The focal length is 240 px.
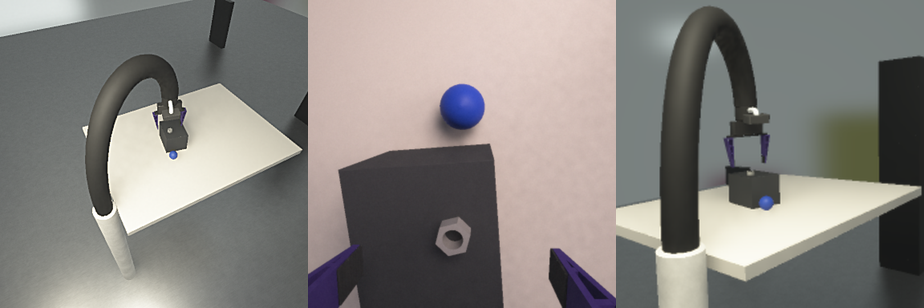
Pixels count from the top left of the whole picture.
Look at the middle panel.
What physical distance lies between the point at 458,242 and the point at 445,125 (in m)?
0.119

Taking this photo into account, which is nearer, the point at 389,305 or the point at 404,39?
the point at 389,305

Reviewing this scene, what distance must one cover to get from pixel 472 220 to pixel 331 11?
0.230 m

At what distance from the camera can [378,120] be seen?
24.4cm

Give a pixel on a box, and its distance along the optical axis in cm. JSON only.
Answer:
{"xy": [410, 221], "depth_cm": 16.0}

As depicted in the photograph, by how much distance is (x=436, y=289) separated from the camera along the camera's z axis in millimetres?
166

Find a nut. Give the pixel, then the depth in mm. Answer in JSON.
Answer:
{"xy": [451, 244], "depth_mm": 155}

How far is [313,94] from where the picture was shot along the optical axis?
0.246 metres

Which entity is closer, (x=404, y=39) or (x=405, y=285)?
(x=405, y=285)

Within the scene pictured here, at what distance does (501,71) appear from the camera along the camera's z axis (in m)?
0.227

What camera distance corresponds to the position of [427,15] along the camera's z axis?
0.225m

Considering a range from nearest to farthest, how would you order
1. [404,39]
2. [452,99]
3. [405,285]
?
1. [405,285]
2. [452,99]
3. [404,39]

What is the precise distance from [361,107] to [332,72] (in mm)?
42

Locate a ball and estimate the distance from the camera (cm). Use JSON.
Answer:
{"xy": [462, 107], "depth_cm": 19.6}

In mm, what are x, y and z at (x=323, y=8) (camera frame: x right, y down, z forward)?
(-129, -135, 232)

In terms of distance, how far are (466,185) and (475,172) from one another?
10mm

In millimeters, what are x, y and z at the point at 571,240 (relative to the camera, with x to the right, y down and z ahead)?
(113, 90, 246)

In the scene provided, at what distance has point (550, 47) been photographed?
0.220 m

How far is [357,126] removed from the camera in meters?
0.247

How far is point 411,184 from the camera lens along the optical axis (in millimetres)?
157
